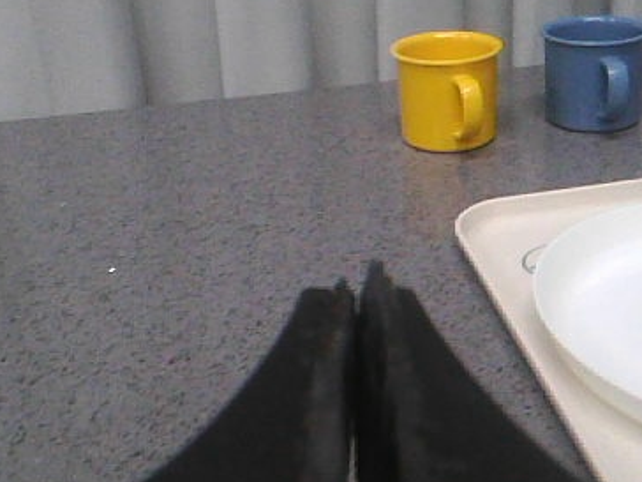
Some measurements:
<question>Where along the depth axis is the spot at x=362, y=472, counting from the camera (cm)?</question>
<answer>10.6</answer>
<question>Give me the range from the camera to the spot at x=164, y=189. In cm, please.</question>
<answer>58.3</answer>
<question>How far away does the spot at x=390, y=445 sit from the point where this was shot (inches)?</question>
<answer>3.5</answer>
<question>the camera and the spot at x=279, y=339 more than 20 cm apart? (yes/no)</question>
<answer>No</answer>
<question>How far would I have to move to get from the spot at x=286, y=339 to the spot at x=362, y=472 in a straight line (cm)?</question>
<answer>1.8</answer>
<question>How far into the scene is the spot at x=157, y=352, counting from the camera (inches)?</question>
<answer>16.2</answer>
